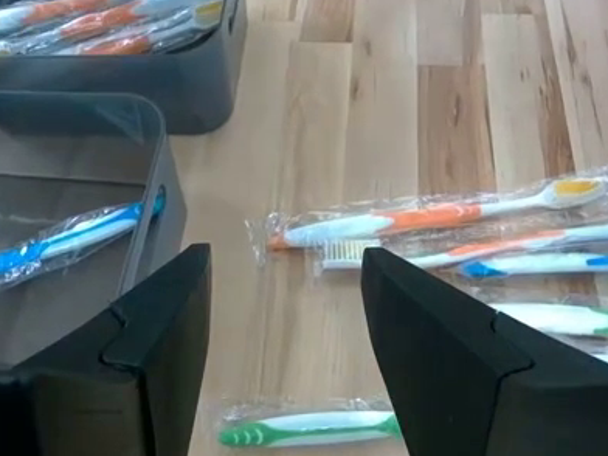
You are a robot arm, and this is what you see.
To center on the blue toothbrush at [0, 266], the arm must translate left.
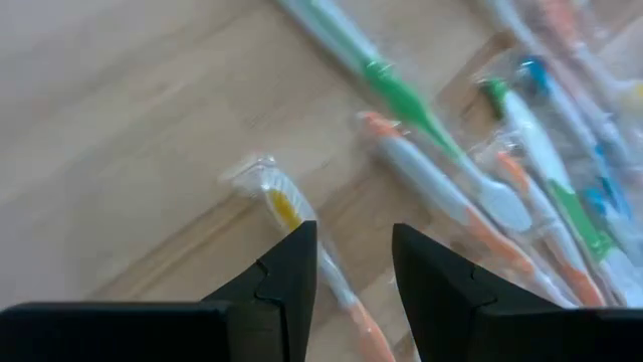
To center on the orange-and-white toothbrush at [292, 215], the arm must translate left.
